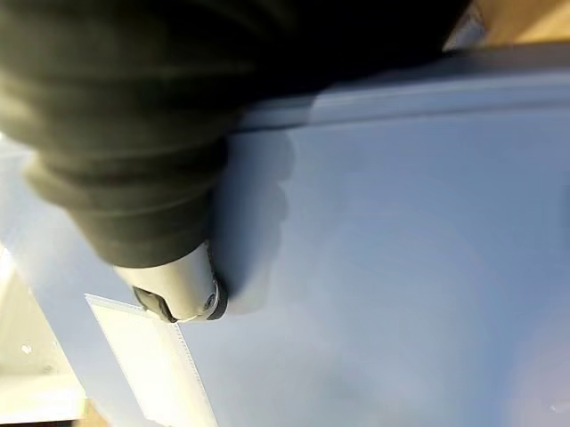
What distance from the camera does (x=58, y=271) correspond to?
13.6cm

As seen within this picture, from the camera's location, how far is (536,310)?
0.110 meters

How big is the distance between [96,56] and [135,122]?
11 millimetres

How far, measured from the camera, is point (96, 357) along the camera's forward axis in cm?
18.2

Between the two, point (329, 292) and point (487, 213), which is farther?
point (329, 292)

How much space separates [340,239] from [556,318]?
102 millimetres

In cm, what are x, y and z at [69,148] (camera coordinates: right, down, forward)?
(-3.8, -1.5, 5.3)

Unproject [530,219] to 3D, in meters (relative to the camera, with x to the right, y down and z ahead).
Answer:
(0.067, -0.002, 0.073)

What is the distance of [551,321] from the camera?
111 millimetres

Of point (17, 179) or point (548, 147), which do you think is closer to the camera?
point (548, 147)

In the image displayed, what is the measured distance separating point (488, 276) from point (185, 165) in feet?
0.313

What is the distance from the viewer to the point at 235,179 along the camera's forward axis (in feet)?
0.246

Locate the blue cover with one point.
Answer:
(401, 267)

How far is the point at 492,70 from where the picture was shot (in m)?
0.047

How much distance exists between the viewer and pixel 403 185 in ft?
0.209

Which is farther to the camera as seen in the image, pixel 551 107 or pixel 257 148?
pixel 257 148

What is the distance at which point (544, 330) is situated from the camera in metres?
0.114

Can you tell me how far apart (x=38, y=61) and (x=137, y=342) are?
0.168 m
